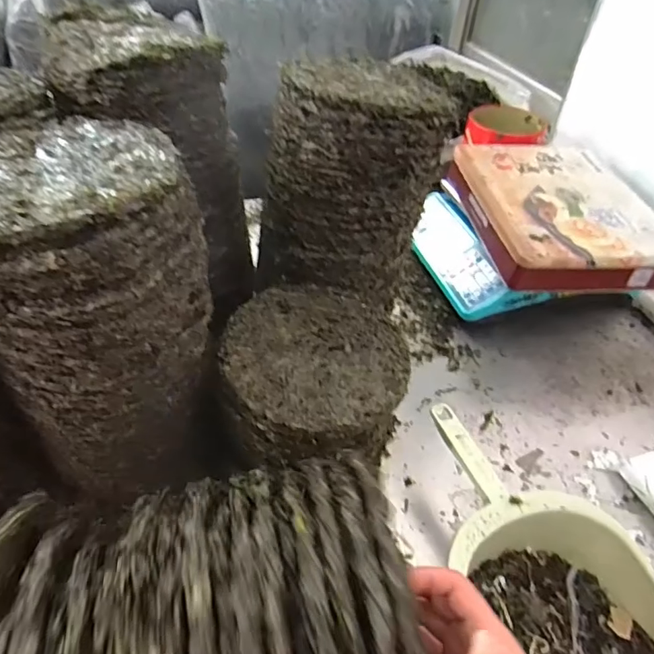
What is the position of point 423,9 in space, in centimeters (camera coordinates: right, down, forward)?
(32.4, -105.9, 176.9)

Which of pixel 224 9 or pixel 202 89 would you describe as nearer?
pixel 202 89

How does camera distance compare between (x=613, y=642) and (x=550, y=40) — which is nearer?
(x=613, y=642)

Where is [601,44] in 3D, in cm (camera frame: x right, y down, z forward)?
(62.0, -63.2, 119.0)

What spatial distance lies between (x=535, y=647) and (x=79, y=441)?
492 millimetres

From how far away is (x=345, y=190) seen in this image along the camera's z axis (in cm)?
56.2

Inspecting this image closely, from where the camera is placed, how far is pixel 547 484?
2.110 feet

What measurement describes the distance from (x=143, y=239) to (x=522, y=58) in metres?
1.581

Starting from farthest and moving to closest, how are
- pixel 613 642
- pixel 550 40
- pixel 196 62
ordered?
pixel 550 40 > pixel 196 62 > pixel 613 642

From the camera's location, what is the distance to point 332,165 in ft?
1.788

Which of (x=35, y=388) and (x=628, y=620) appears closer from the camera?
(x=35, y=388)

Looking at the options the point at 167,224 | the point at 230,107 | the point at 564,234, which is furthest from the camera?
the point at 230,107

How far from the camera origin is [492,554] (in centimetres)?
54.5

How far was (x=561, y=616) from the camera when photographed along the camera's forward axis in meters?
0.490

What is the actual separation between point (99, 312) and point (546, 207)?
75.1cm

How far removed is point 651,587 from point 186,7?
8.914ft

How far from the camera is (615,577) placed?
0.514 metres

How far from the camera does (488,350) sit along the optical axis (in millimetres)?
829

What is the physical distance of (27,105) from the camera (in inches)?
20.85

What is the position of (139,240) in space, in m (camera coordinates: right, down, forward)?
(-0.142, -0.064, 0.381)

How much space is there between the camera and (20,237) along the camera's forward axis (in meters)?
0.333

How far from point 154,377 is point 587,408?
63.5 centimetres

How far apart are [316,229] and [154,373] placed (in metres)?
0.253
